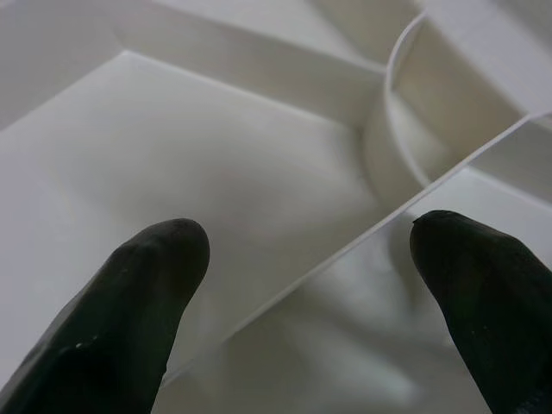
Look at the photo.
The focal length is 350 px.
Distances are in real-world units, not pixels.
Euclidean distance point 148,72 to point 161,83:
0.8 cm
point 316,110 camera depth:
13.6 cm
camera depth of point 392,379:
10.0 cm
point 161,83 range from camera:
15.3 cm
